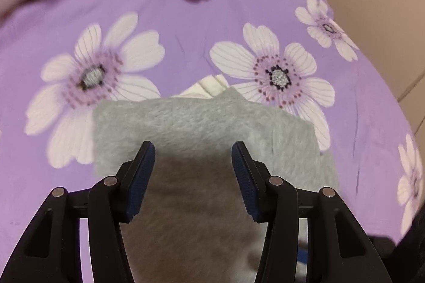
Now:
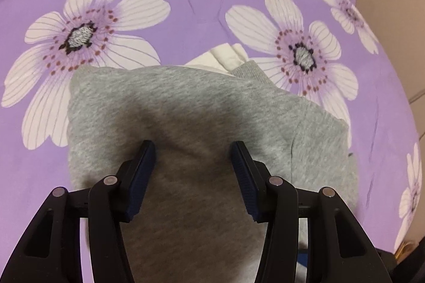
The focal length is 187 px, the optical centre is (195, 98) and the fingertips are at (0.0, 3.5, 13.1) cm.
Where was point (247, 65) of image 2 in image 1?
[227, 91]
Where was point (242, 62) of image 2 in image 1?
[224, 88]
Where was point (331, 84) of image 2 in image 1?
[306, 96]
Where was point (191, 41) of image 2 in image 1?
[183, 77]
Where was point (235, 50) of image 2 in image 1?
[218, 80]
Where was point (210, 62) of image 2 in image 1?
[199, 91]
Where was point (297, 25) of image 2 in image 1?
[273, 50]
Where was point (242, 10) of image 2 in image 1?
[223, 45]
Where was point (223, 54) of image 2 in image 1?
[208, 84]
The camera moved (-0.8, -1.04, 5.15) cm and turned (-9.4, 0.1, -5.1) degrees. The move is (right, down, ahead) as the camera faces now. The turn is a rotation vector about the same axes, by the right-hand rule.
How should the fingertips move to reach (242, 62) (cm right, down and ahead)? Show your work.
Same point in image 1: (224, 88)
Lens distortion: too large to triangulate
Depth by eye ~ 15.2 cm
Right of the camera ~ 3.9 cm
Down from the camera ~ -3.1 cm
From the fingertips = (right, down, depth) - fingertips = (3.9, -3.1, 15.2) - (0.0, 3.5, 13.1) = (3.9, -6.6, 2.1) cm
Would the fingertips close on that exact spot? no
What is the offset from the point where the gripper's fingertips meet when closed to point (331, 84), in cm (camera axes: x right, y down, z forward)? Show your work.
Same point in image 1: (306, 96)
Lens distortion: too large to triangulate
Depth by eye ~ 20.2 cm
Right of the camera ~ 18.2 cm
Down from the camera ~ -1.9 cm
From the fingertips = (right, down, depth) - fingertips = (18.2, -1.9, 20.2) - (0.0, 3.5, 13.1) = (18.2, -5.4, 7.1) cm
Would the fingertips close on that exact spot? no
